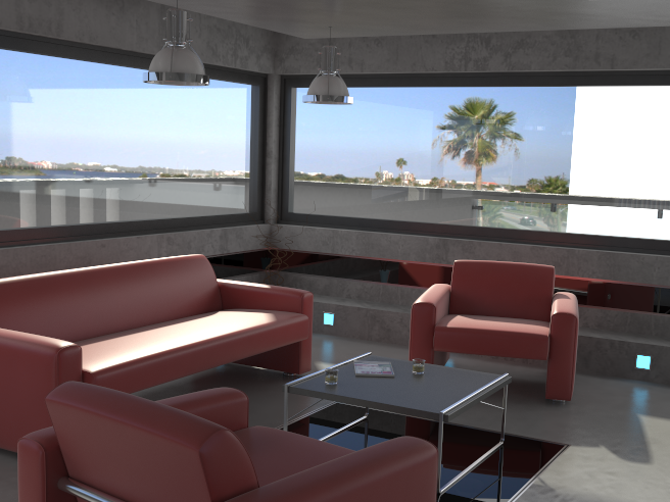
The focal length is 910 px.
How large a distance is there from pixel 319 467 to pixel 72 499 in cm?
96

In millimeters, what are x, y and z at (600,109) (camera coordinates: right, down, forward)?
(2249, -1197, 7739)

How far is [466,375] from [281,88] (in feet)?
15.4

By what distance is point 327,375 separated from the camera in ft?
16.6

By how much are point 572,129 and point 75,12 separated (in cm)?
417

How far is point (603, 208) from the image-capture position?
7.78 meters

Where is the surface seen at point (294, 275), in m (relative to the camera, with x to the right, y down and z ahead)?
(-0.41, 0.25, 9.14)

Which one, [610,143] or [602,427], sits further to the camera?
[610,143]

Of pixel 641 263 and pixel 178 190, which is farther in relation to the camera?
pixel 178 190

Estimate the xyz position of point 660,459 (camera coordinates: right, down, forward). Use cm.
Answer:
(190, 122, 524)

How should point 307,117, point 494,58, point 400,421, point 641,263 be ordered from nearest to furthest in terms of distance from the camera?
point 400,421, point 641,263, point 494,58, point 307,117

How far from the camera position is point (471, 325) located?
6444mm

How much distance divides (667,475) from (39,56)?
509 centimetres

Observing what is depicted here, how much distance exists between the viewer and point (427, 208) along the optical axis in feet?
28.2

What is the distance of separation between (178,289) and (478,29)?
292 cm

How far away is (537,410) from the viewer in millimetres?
6191

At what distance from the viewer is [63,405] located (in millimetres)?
3045

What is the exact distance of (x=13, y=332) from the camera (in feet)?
16.2

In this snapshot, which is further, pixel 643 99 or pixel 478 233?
pixel 478 233

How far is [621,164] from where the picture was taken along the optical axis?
25.2ft

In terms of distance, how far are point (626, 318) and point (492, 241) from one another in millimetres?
1366

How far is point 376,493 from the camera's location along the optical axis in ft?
9.83

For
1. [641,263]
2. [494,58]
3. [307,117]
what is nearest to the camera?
[641,263]
